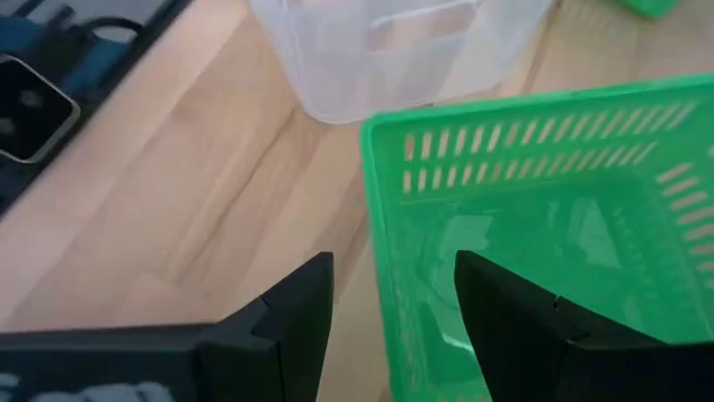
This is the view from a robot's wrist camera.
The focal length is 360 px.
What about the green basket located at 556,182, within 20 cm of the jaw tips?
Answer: yes
